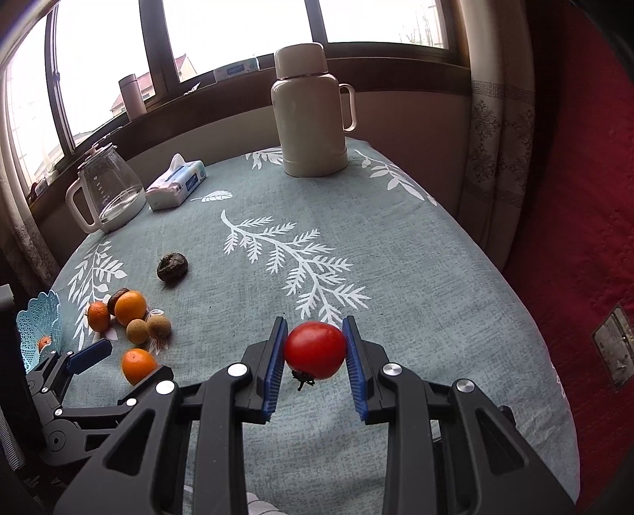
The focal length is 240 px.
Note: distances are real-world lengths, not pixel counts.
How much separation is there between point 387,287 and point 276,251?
133 mm

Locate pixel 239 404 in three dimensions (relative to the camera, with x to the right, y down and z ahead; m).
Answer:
(-0.023, 0.044, 0.064)

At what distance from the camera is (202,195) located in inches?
17.21

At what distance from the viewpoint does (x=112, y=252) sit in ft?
1.148

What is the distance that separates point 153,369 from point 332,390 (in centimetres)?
15.8

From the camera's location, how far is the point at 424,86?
58.7 cm

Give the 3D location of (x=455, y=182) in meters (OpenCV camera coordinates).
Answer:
(0.572, -0.324, 0.841)

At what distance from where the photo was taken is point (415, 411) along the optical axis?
55 mm

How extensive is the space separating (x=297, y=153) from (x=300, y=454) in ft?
1.389

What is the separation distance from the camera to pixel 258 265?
268 mm

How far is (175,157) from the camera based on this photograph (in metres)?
0.468

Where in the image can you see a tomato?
(315, 351)

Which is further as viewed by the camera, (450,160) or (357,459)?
(450,160)

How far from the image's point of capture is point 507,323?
160 mm

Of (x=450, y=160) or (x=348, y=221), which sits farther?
(x=450, y=160)

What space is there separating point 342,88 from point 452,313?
674 mm

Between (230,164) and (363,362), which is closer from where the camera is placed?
(363,362)

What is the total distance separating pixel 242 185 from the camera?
1.399 feet
